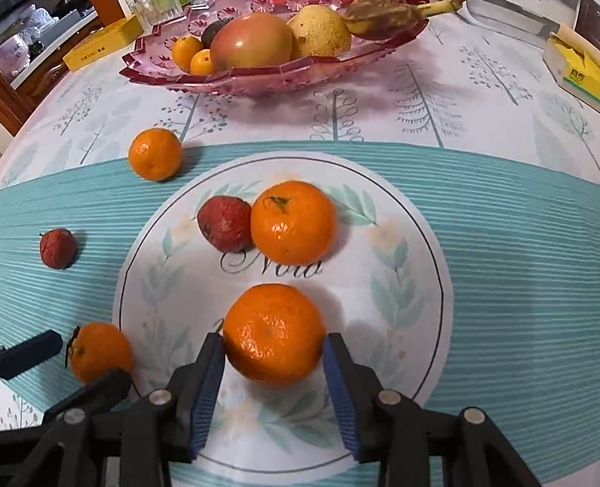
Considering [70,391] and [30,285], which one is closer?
[70,391]

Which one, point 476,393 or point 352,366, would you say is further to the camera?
point 476,393

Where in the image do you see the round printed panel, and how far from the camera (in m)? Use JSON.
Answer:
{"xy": [413, 278], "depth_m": 0.153}

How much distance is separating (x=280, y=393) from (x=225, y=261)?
0.266 ft

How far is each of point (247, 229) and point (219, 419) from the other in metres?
0.10

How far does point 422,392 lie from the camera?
0.12 m

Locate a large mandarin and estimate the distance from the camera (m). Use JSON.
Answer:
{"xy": [273, 332], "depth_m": 0.113}

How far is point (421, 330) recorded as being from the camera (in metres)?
0.14

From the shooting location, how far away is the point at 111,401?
109 millimetres

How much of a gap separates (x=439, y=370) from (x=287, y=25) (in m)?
0.25

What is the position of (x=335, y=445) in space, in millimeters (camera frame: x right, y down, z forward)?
(19, 96, 118)

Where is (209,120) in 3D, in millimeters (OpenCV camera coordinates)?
(-77, -110, 236)

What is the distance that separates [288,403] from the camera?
0.13 metres

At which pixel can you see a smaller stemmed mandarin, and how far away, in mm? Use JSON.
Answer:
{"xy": [100, 350], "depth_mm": 120}

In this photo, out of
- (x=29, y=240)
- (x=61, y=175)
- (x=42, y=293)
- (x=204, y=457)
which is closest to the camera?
(x=204, y=457)

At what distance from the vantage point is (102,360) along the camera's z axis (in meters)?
0.12

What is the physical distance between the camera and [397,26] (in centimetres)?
14.3

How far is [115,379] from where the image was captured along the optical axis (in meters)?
0.11

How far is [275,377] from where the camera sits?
11.2cm

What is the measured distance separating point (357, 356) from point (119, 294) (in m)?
0.15
